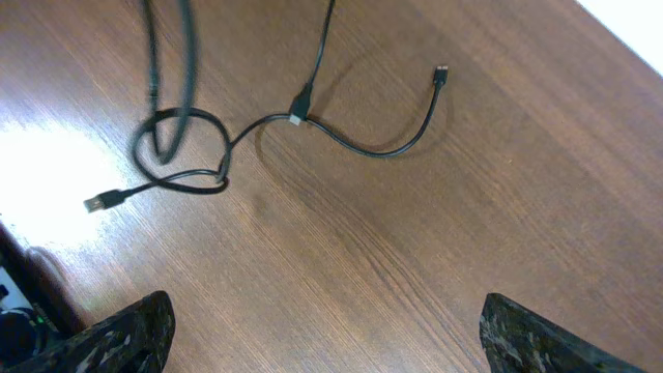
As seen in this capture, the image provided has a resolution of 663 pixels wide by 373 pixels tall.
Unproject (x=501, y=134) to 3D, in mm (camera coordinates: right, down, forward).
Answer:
(212, -63, 408)

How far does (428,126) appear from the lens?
1.360 ft

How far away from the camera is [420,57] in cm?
42.5

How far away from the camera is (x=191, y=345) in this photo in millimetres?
402

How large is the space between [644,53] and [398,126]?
30.9 centimetres

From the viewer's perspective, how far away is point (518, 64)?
1.367 feet

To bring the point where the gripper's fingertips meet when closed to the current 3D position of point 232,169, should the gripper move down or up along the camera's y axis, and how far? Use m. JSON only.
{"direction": "up", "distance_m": 0.055}

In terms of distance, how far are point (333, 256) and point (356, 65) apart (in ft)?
0.790

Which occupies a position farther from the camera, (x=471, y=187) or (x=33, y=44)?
(x=33, y=44)

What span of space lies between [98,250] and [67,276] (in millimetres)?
51

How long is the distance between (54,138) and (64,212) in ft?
0.331

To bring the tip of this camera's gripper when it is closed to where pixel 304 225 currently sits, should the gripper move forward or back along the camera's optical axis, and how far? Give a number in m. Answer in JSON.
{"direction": "forward", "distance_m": 0.315}

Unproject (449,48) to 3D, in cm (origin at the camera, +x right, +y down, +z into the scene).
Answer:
(15.3, -17.4, 42.4)

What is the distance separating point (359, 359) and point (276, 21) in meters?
0.434

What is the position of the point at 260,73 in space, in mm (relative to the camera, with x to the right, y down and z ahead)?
(-88, -146, 434)

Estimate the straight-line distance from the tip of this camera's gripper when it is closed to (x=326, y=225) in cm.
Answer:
31.4

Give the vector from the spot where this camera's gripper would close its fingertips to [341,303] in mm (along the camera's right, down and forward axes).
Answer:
(15, 104, 302)

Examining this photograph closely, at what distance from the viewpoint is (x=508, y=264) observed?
391 mm

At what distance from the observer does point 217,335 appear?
1.318 ft

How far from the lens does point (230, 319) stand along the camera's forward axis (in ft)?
1.321

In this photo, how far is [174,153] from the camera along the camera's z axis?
1.405 ft

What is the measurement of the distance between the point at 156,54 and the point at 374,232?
0.369 m

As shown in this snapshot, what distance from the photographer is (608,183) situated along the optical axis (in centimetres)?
39.4

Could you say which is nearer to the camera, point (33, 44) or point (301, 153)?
point (301, 153)
